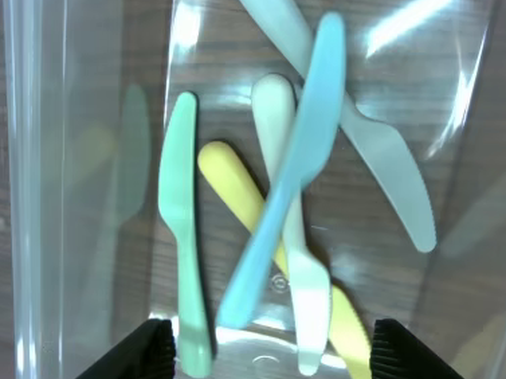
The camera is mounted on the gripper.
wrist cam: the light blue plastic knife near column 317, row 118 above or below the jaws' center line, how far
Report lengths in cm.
1.0 cm up
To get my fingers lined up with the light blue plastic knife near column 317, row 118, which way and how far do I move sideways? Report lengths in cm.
2.6 cm to the right
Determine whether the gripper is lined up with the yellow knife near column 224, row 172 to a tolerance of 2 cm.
no
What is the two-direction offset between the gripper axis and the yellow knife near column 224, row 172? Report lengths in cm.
2.2 cm to the left, then 2.1 cm down
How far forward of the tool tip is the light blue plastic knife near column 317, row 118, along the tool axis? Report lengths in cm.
14.4 cm
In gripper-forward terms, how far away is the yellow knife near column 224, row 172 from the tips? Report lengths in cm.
14.7 cm
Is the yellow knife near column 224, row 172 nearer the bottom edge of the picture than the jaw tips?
no
